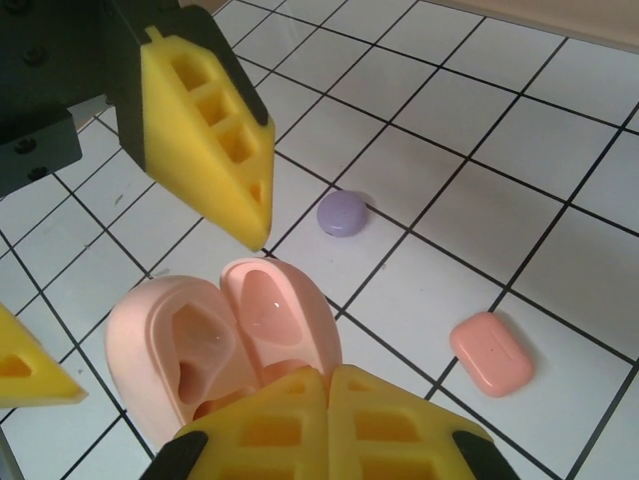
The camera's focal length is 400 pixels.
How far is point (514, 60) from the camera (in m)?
0.442
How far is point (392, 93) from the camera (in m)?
0.464
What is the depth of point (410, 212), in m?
0.385
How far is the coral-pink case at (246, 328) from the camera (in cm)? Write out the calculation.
Actual size ≈ 4.9 cm
Edges: (114, 379), (325, 298)
Apparent size = √((325 - 114)² + (379 - 298)²) = 226 px
Distance = focal length · actual size / apparent size = 400 · 4.9 / 226 = 8.7 cm
